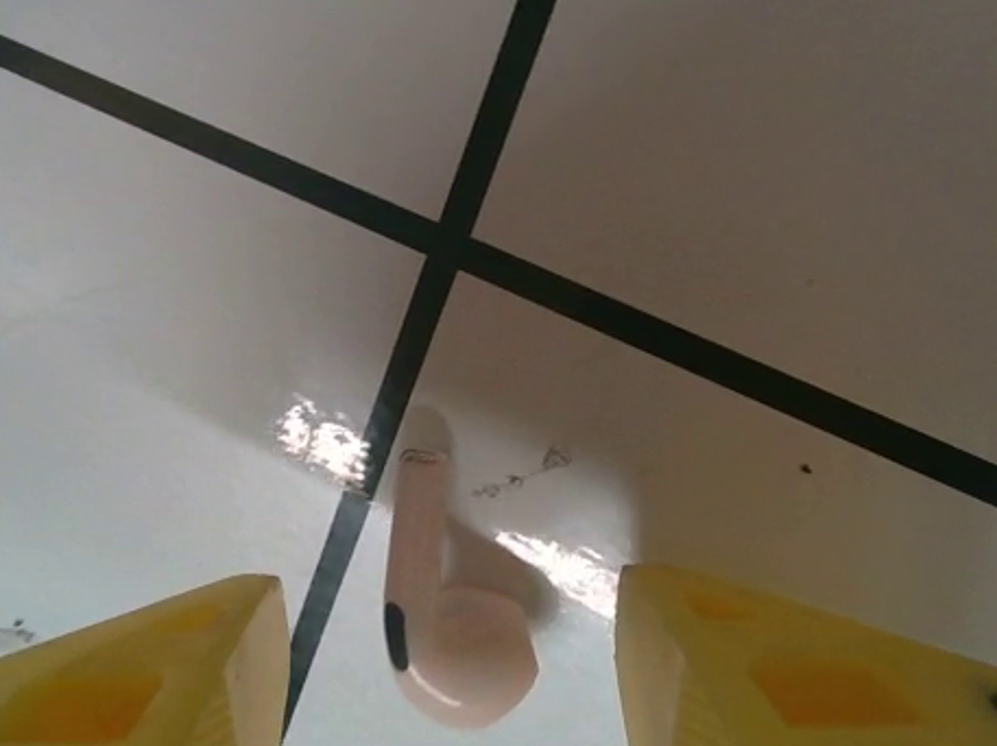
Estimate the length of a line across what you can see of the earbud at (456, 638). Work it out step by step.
True size ≈ 2.7 cm
Edges: (393, 509), (497, 720)
Size in the image = √((497 - 393)² + (720 - 509)²) = 235 px
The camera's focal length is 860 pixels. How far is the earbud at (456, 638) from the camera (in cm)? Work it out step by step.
Distance from the camera = focal length · true size / size in the image = 860 · 2.7 / 235 = 9.9 cm
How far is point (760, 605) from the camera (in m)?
0.078
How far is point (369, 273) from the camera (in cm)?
10.0
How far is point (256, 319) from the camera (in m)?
0.107
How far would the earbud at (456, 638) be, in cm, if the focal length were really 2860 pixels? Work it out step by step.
Distance from the camera = focal length · true size / size in the image = 2860 · 2.7 / 235 = 32.9 cm
